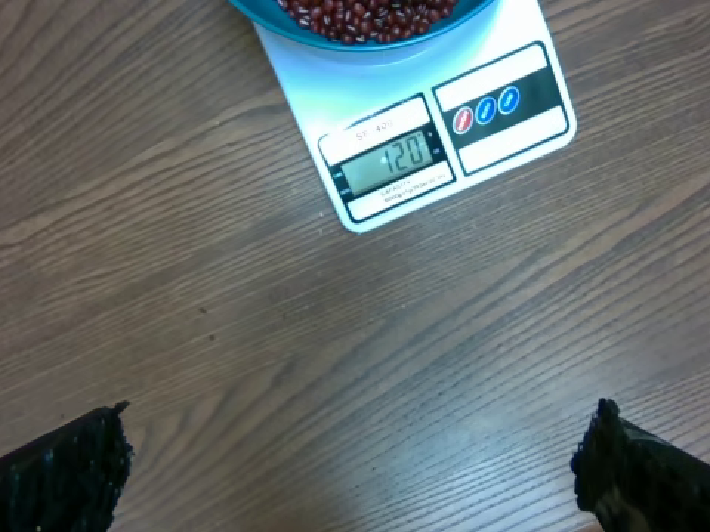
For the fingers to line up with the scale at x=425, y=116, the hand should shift 0.04 m right.
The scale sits 0.28 m from the camera.
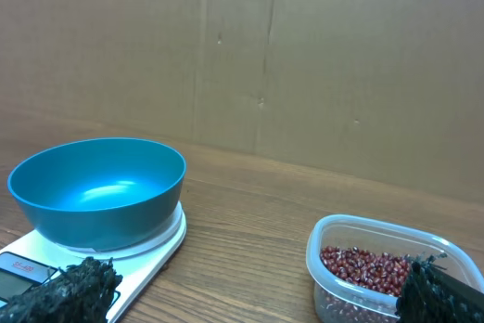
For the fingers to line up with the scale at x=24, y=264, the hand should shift 0.23 m left.
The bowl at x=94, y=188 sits 0.38 m from the camera.
